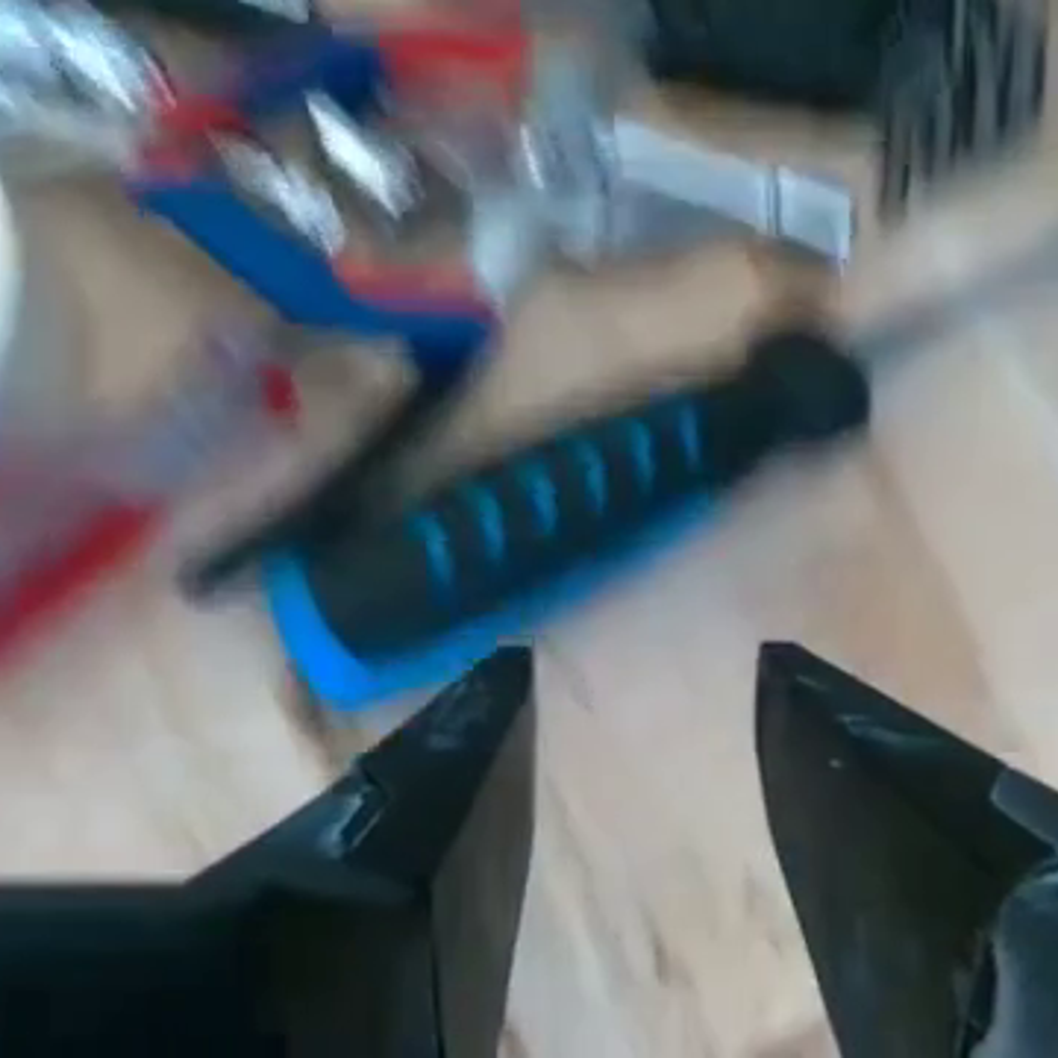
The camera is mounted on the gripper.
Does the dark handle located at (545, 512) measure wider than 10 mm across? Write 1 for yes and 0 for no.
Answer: 1
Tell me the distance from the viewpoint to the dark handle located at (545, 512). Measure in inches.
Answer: roughly 6.6 in
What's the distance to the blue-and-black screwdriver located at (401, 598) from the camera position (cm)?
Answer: roughly 16.1 cm
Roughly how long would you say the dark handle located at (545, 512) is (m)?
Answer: roughly 0.112 m
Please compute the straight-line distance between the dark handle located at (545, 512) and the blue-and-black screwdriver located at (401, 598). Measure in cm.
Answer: roughly 2.9 cm
